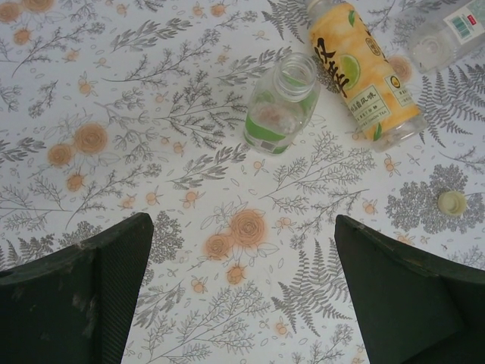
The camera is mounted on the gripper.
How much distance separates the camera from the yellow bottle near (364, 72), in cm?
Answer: I'd estimate 33.1 cm.
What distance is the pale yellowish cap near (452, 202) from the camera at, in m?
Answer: 0.374 m, roughly.
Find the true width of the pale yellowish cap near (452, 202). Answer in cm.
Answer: It's about 3.7 cm across.
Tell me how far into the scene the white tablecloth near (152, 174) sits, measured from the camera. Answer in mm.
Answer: It's about 361 mm away.
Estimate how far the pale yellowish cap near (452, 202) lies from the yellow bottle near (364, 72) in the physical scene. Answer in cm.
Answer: It comes to 20.3 cm.
